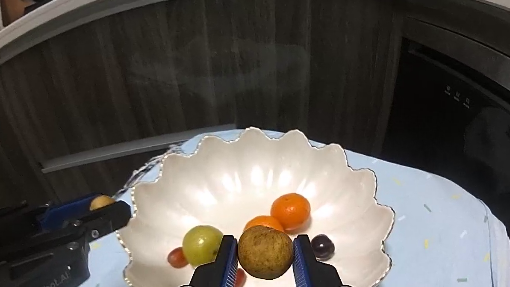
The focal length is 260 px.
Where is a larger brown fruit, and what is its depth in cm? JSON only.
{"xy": [264, 250], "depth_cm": 10.6}
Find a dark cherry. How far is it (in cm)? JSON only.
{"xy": [323, 246], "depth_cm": 26.5}
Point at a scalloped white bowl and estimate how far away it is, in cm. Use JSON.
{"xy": [223, 184], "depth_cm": 35.8}
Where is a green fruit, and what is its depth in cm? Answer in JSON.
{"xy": [202, 240], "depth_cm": 24.7}
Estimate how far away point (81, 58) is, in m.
0.427
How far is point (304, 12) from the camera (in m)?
0.475
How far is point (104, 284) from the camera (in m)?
0.252
